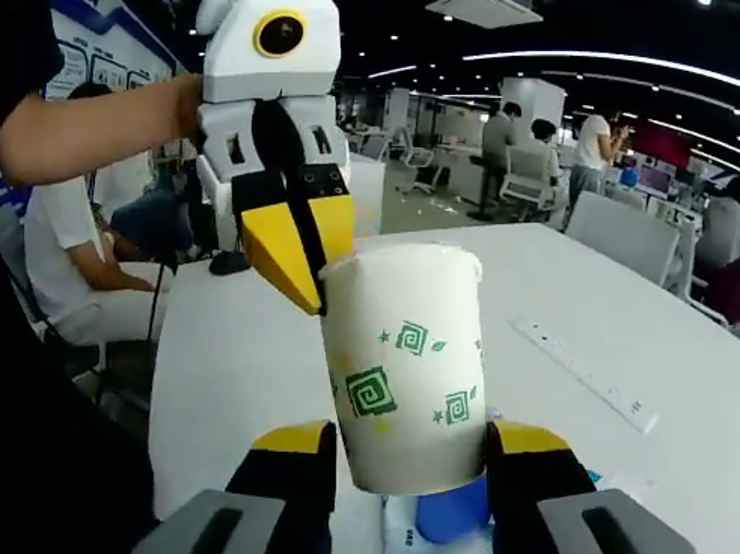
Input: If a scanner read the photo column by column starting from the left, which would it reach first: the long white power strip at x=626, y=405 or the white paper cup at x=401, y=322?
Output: the white paper cup
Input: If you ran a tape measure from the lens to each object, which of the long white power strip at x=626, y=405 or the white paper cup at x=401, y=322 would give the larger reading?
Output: the long white power strip
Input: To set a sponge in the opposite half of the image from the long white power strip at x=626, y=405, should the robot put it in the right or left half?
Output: left
